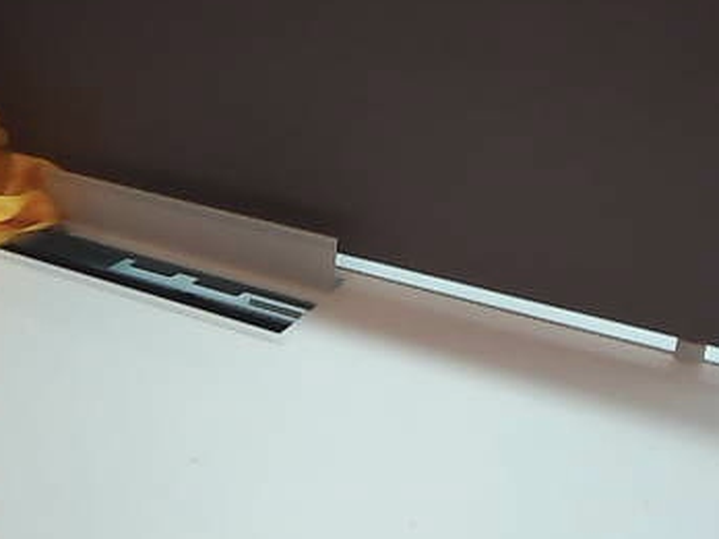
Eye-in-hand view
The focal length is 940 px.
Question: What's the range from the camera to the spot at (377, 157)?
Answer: around 83.8 cm

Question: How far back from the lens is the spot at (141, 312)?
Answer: around 84.7 cm

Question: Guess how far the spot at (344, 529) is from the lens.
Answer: around 59.4 cm

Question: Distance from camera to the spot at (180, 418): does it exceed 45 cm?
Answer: yes

